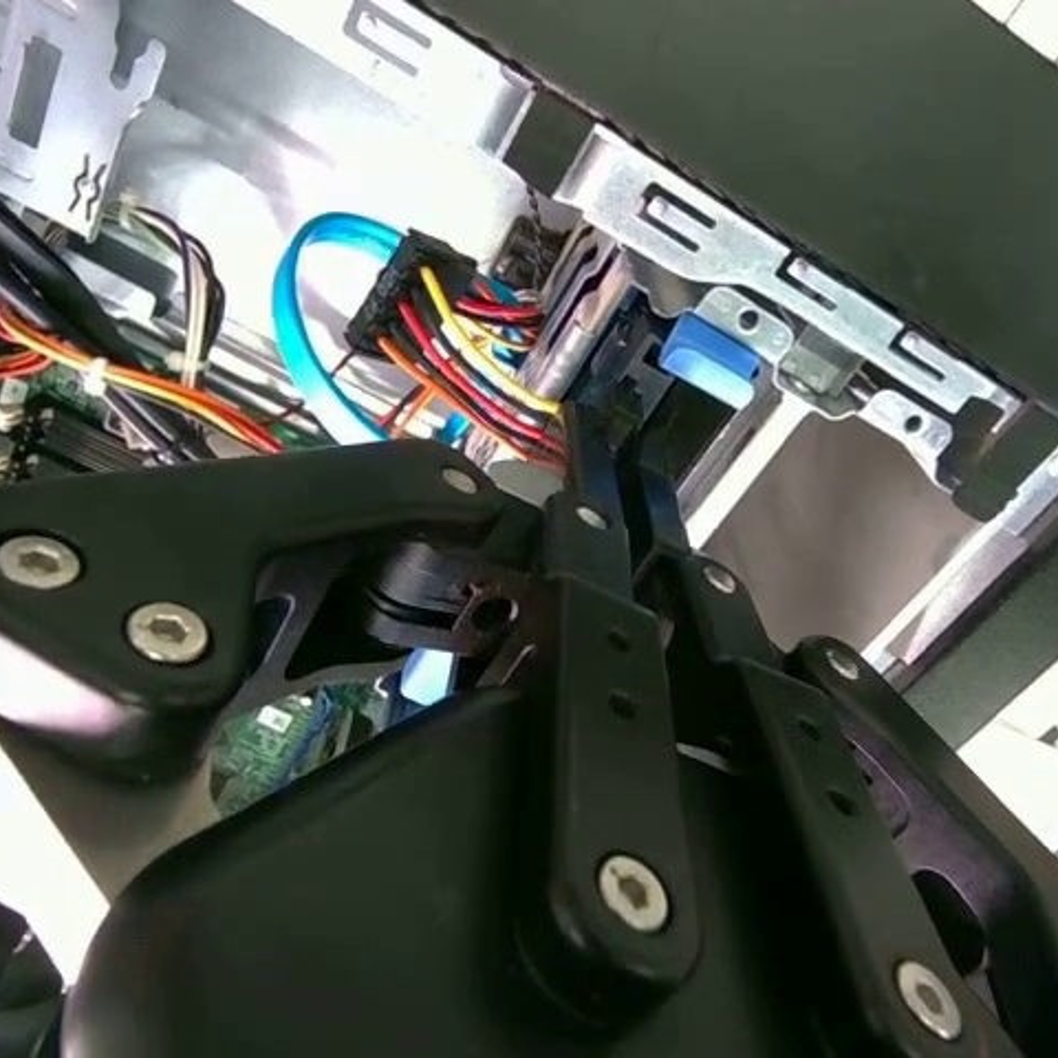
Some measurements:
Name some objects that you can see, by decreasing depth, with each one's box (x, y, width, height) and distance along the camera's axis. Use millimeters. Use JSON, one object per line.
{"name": "green circuit board", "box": [212, 683, 178, 133], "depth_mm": 393}
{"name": "multicolored wire bundle", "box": [377, 267, 187, 196], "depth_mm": 164}
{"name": "black power connector", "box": [344, 231, 134, 122], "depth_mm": 160}
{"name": "blue flat cable", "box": [273, 214, 128, 231], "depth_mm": 156}
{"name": "silver metal bracket", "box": [694, 287, 260, 194], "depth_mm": 152}
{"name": "blue plastic latch", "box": [659, 315, 101, 95], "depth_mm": 144}
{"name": "silver metal bracket", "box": [555, 128, 466, 289], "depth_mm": 127}
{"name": "silver metal bracket", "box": [234, 0, 299, 156], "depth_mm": 121}

